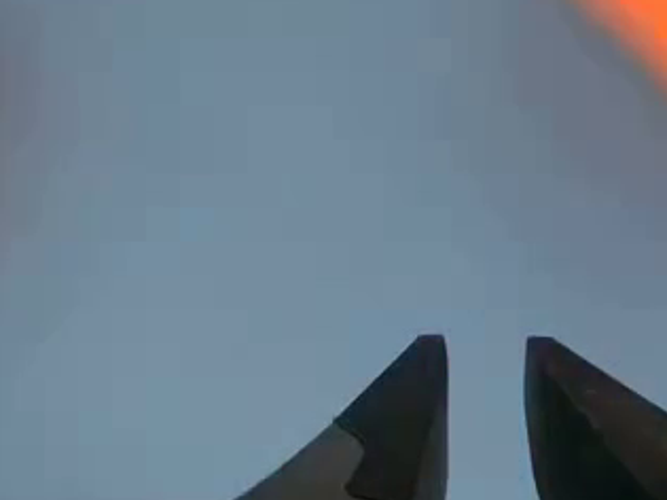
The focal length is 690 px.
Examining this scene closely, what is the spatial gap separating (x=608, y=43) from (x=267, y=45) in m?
0.117

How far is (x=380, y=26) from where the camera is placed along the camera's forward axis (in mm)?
235

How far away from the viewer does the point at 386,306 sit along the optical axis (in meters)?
0.243

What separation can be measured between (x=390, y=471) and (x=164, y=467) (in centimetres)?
23.0

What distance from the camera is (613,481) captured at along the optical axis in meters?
0.065

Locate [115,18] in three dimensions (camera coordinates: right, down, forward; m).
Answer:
(-0.078, -0.085, 0.262)

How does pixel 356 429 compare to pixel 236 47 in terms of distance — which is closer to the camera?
pixel 356 429

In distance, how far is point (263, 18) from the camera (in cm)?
24.7

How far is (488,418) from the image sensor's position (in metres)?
0.237

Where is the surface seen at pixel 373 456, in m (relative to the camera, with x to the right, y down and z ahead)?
(0.004, 0.020, 0.067)

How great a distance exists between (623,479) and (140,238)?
22.9 cm

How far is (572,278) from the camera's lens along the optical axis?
0.224 meters

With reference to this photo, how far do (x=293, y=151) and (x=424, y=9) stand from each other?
67 mm

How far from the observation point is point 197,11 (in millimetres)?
253

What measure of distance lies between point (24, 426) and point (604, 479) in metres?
0.272

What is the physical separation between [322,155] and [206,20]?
0.064 metres

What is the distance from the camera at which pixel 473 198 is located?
0.232 m

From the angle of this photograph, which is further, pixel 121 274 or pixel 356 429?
pixel 121 274

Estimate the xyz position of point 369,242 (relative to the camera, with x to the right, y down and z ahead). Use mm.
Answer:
(13, -3, 243)

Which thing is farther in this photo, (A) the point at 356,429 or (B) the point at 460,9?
(B) the point at 460,9

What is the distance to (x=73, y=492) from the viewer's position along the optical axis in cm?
28.6
